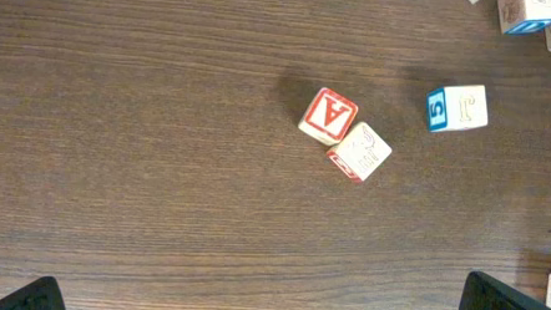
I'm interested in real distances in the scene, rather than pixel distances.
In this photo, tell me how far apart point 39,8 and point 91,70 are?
65 millimetres

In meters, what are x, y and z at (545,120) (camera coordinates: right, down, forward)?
(0.220, -0.029, 0.333)

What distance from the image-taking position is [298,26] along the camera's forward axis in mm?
322

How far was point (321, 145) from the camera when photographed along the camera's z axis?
316 mm

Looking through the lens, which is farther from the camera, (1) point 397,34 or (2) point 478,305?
(1) point 397,34

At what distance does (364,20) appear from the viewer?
0.327 m

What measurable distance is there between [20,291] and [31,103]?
0.266 metres

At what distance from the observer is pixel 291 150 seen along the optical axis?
1.030ft

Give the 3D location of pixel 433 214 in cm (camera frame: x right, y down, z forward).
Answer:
(12.3, 4.7, 31.9)

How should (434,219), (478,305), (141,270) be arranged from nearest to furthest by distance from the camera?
1. (478,305)
2. (141,270)
3. (434,219)

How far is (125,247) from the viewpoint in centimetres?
29.8

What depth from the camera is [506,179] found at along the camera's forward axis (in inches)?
12.85

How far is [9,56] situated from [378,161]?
28.7cm

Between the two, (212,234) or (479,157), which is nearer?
(212,234)

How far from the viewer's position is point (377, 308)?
1.016ft

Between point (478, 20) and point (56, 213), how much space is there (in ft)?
1.201

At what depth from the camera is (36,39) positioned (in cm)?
30.5

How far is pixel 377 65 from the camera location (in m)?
0.325

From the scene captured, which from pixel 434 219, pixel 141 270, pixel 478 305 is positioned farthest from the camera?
pixel 434 219

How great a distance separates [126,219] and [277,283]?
0.123m

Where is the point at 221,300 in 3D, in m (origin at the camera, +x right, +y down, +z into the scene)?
(-0.041, 0.109, 0.300)

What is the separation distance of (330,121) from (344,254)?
0.340 ft
